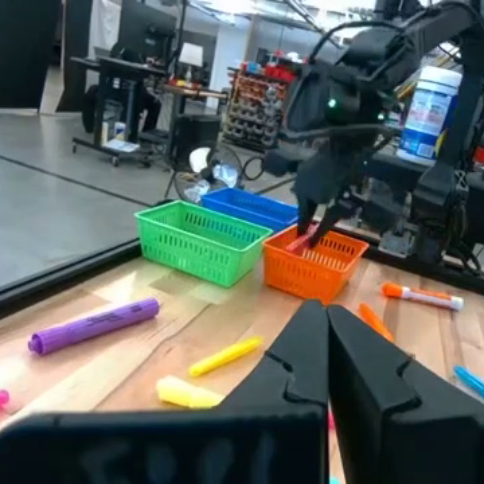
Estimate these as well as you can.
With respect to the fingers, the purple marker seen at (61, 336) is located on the left.
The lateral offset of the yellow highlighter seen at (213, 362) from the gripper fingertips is 6.5cm to the left.
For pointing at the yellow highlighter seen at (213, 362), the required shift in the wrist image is down.
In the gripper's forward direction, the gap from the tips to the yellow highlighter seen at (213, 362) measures 16.4cm.
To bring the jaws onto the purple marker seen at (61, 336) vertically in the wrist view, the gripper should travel 10.1cm down.
